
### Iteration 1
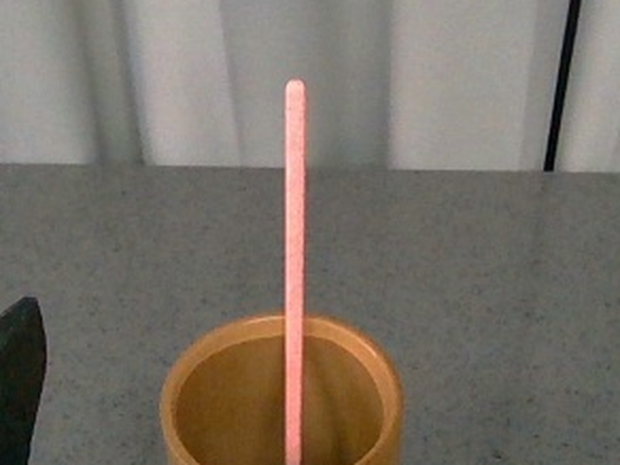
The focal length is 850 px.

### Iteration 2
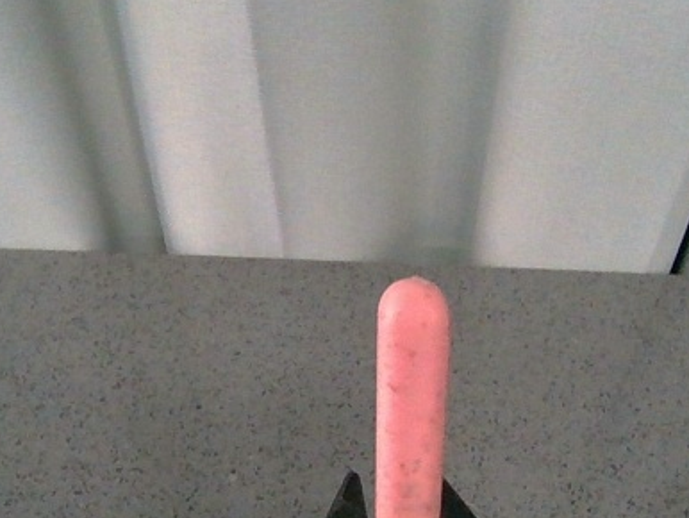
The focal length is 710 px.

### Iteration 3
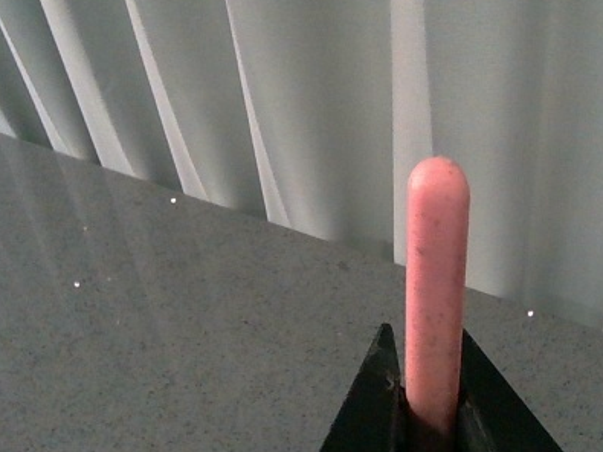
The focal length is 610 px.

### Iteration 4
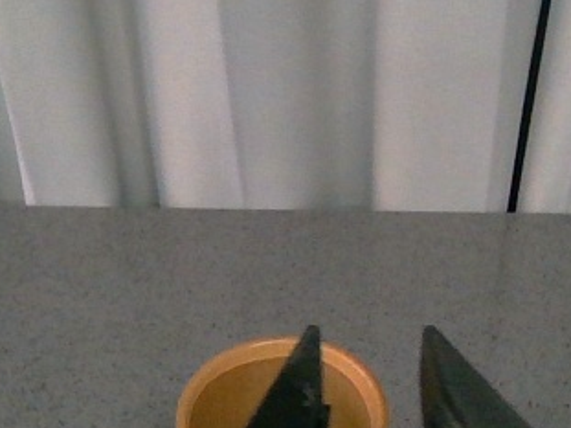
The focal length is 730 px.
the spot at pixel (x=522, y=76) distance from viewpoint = 58.6 centimeters
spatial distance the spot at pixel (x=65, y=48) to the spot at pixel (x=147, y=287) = 20.2 centimeters
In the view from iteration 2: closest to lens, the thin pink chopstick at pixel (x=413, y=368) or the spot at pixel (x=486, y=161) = the thin pink chopstick at pixel (x=413, y=368)
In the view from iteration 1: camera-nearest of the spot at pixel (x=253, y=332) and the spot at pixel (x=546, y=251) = the spot at pixel (x=253, y=332)
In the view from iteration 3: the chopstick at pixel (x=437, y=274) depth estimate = 7.6 centimeters
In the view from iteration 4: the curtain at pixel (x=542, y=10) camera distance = 57.6 centimeters
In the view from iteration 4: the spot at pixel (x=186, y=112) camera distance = 60.7 centimeters
